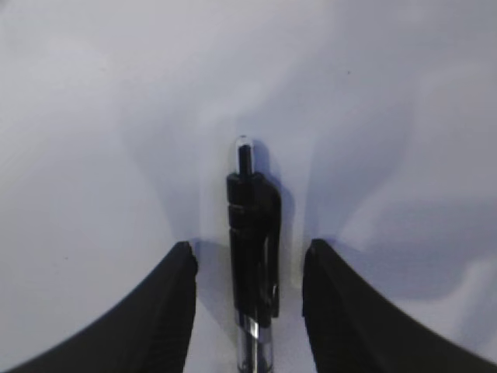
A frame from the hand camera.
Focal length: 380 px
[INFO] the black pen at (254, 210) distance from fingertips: 1.7 cm.
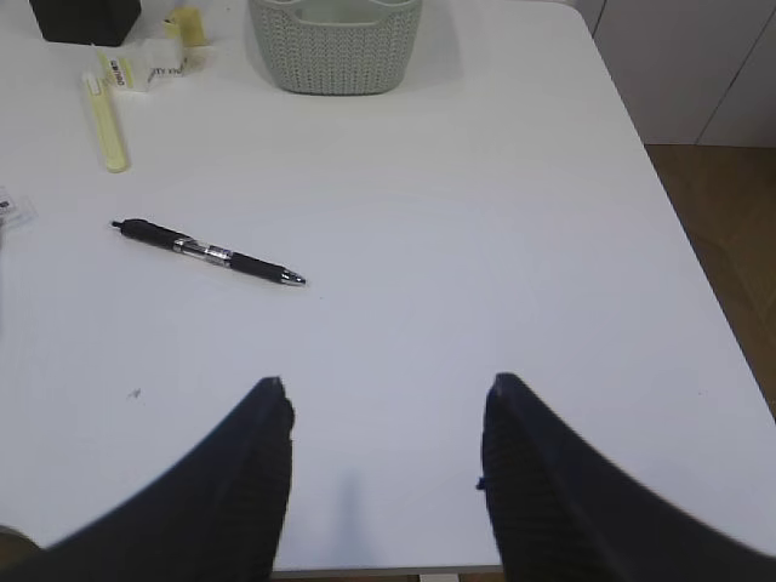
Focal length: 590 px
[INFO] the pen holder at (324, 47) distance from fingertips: 43.8 cm.
